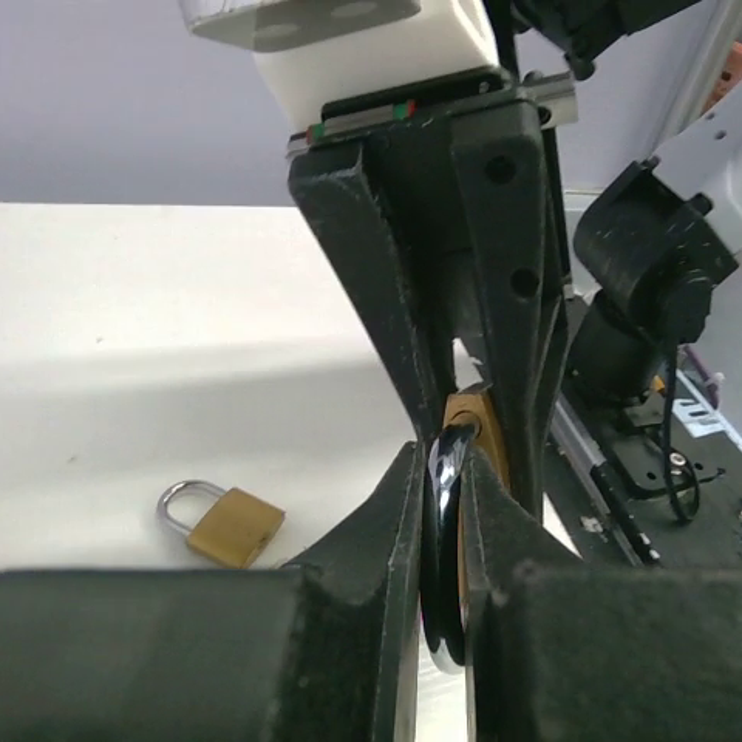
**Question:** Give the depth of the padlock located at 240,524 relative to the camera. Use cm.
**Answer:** 29.6 centimetres

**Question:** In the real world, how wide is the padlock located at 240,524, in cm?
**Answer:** 3.5 centimetres

